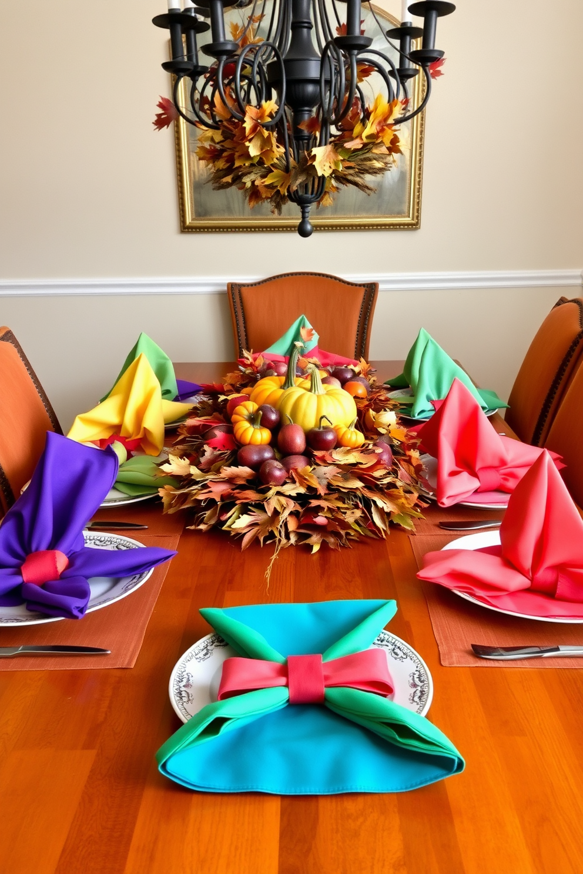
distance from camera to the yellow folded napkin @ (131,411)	2.0 m.
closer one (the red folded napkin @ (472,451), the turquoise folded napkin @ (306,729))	The turquoise folded napkin.
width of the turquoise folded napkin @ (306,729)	0.3 m.
